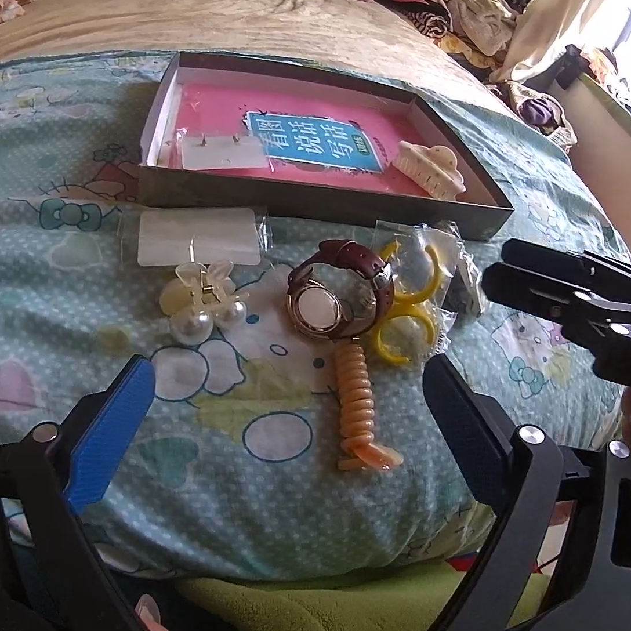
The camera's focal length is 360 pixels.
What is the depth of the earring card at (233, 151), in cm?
27.7
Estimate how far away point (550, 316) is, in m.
0.12
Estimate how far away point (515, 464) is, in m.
0.06
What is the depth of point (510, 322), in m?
0.25
